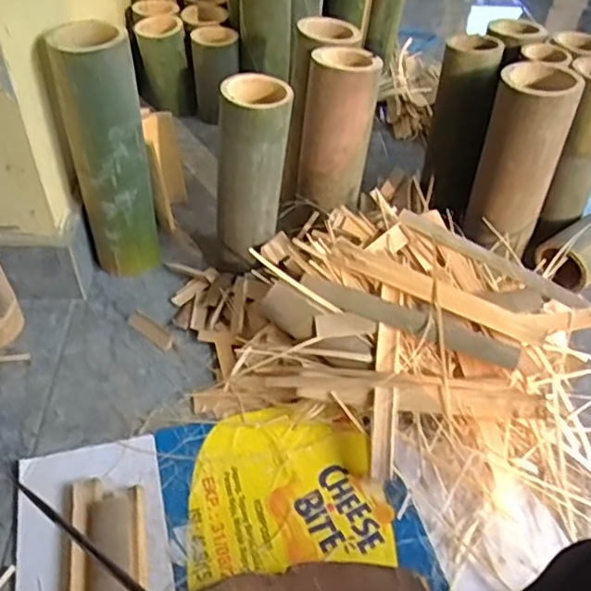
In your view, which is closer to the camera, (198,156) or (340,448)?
(340,448)

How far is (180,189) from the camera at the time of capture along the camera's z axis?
100.3 cm

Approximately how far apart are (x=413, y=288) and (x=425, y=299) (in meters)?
0.020

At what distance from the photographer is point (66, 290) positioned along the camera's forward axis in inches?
32.79

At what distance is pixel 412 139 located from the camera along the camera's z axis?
1170mm

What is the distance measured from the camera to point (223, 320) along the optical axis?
2.679 ft

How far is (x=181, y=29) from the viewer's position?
3.623 ft

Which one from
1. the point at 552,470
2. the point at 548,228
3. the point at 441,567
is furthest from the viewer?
the point at 548,228

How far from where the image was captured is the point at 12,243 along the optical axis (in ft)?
2.570

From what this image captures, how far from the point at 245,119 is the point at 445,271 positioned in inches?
12.37

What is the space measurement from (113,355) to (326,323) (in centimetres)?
27.9

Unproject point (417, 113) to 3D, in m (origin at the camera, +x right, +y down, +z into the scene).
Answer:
(0.239, -0.357, 1.199)

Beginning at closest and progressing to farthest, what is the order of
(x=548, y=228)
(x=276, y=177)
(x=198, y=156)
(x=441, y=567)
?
(x=441, y=567) < (x=276, y=177) < (x=548, y=228) < (x=198, y=156)

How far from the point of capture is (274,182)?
782mm

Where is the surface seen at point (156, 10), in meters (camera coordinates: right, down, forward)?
(-0.268, -0.548, 1.176)

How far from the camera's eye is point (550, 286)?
2.600ft

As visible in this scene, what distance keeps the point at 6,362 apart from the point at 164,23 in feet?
2.282

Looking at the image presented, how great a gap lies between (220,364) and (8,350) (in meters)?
0.274

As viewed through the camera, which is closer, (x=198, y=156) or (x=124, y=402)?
(x=124, y=402)

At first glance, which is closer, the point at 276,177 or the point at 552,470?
the point at 552,470

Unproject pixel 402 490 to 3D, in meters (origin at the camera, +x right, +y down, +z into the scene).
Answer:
(0.117, 0.213, 0.669)

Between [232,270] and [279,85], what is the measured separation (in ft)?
0.896

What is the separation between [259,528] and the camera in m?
0.631
